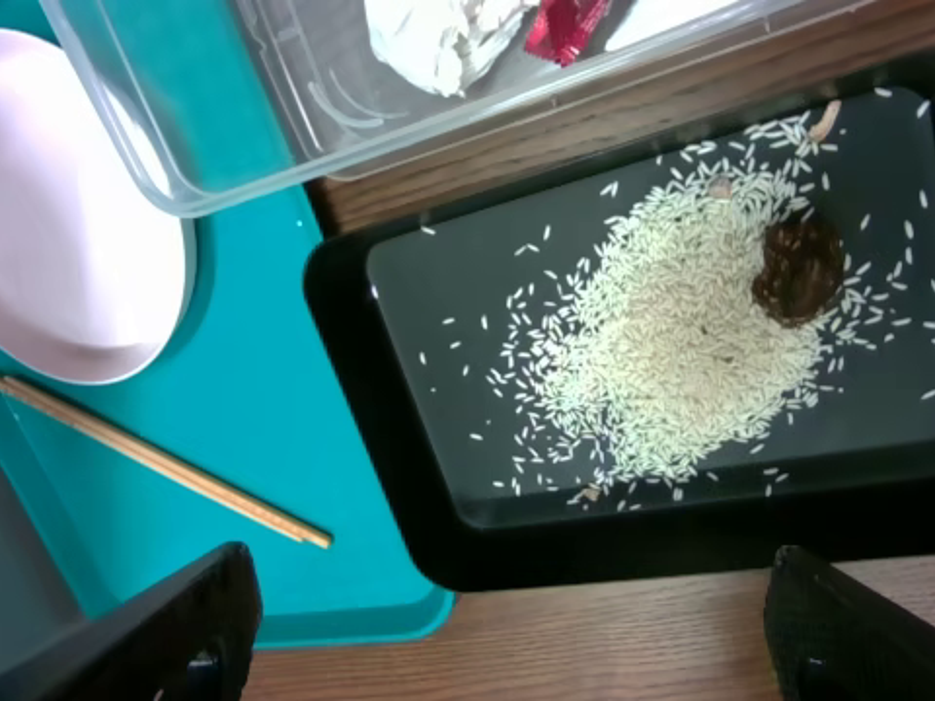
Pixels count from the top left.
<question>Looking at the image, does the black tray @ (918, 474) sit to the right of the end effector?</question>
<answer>yes</answer>
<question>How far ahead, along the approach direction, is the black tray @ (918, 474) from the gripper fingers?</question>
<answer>160 mm</answer>
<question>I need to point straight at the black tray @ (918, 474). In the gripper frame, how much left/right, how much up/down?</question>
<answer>181 mm right and 96 mm down</answer>
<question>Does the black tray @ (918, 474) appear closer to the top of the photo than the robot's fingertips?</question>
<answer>yes</answer>
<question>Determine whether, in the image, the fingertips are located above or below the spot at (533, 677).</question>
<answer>above</answer>
